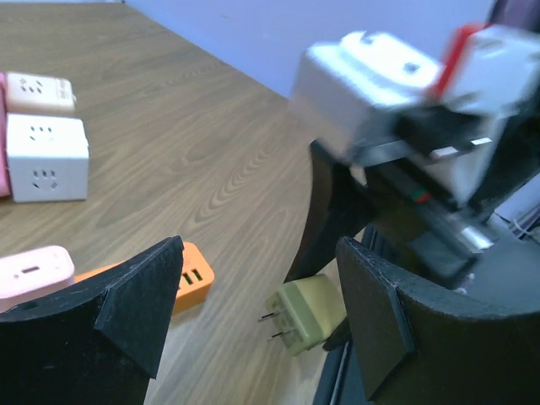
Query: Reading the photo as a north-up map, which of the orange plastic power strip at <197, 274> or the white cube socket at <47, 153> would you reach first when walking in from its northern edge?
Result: the white cube socket
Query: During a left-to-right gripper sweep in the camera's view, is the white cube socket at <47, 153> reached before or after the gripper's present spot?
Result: before
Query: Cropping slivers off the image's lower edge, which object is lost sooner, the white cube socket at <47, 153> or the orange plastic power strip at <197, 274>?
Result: the orange plastic power strip
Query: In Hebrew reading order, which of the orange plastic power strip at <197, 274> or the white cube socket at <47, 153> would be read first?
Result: the orange plastic power strip
